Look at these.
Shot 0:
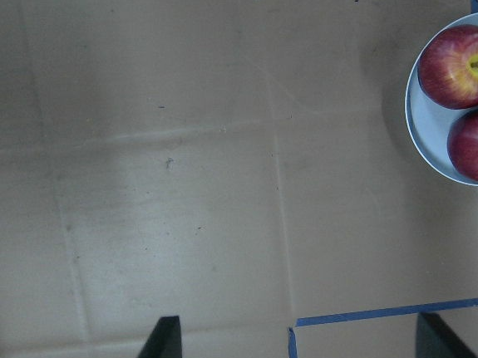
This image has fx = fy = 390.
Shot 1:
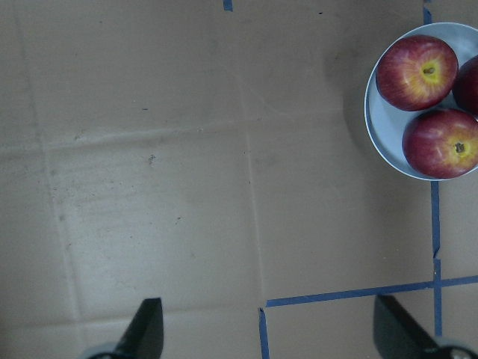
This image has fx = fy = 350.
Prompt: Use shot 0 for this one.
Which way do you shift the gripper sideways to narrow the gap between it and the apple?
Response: right

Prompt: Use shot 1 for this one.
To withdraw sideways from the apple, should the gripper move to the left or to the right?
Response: left

